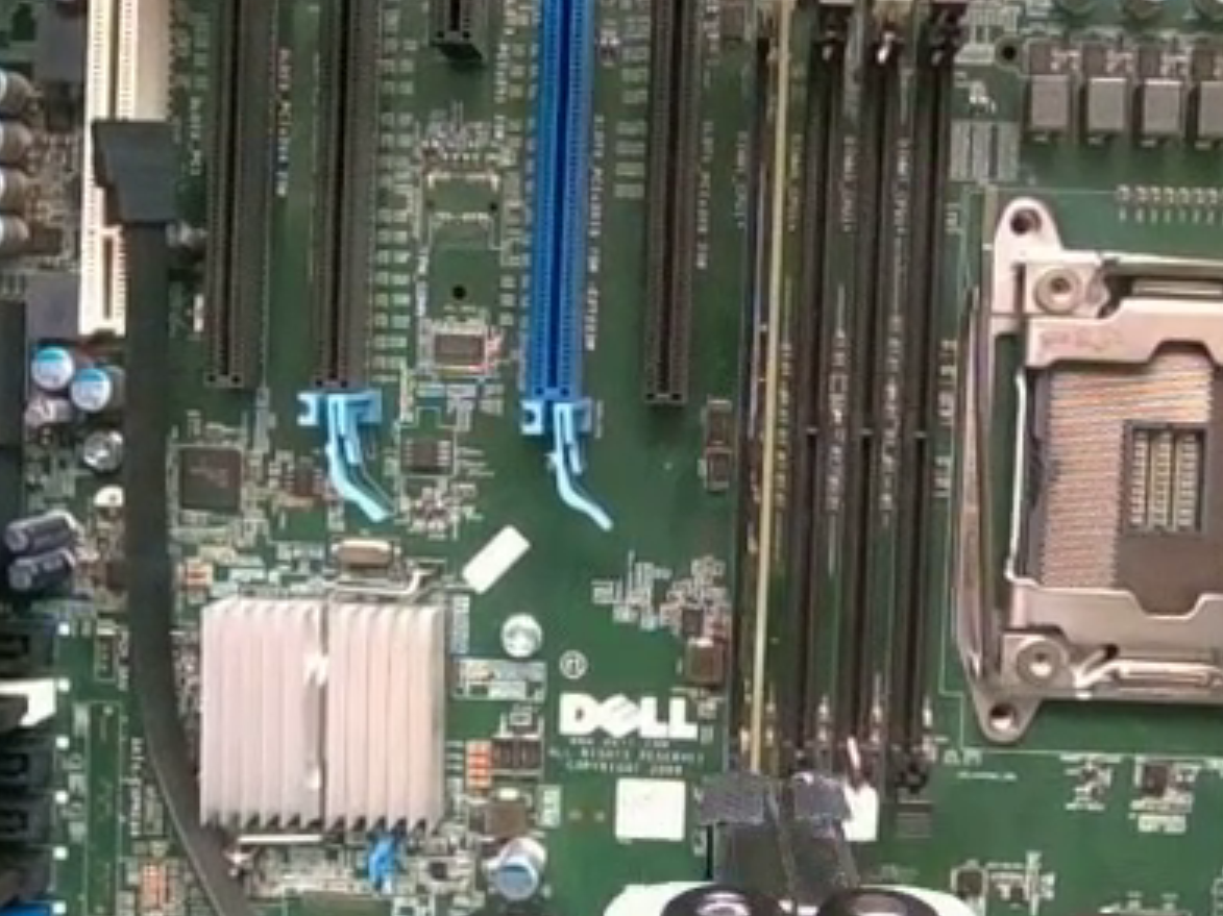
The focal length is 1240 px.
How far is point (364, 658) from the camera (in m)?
0.229
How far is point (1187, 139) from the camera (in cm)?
23.2
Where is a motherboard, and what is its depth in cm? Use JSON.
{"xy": [802, 176], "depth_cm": 23.3}
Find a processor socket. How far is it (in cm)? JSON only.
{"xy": [1165, 426], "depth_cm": 23.1}
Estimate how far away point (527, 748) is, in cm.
23.7
